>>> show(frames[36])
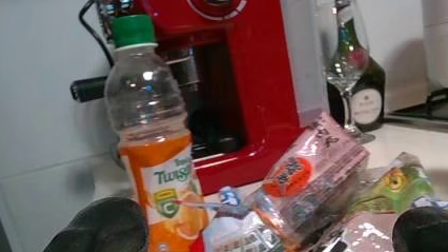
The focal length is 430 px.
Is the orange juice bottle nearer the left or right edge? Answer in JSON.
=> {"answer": "left"}
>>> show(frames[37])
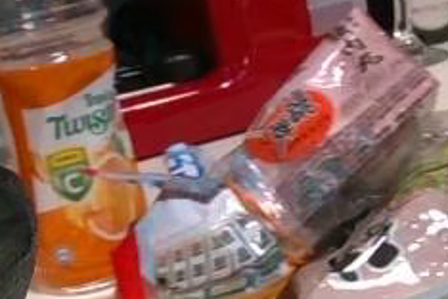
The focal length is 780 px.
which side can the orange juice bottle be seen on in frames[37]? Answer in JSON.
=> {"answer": "left"}
